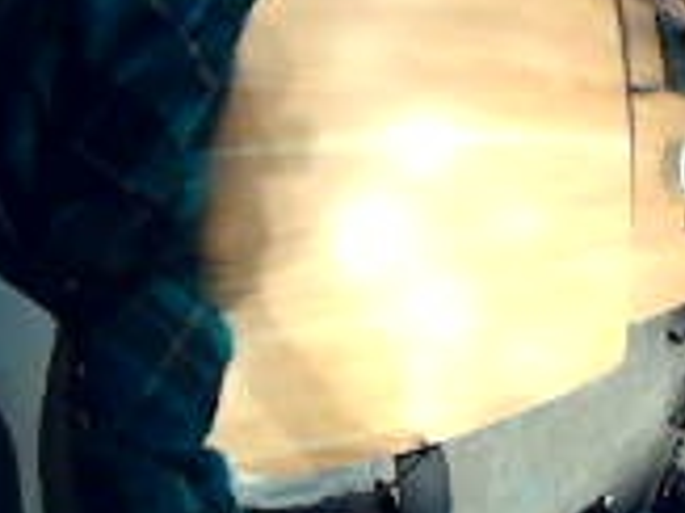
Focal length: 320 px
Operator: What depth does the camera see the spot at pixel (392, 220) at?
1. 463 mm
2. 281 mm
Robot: 2
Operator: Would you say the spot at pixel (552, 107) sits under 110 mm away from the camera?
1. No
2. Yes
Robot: 1
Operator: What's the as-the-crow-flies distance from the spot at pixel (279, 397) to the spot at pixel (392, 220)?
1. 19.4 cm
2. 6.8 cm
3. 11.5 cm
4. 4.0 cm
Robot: 1
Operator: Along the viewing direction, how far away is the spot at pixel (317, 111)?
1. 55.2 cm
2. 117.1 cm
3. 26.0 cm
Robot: 3
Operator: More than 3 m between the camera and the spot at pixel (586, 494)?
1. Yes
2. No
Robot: 2
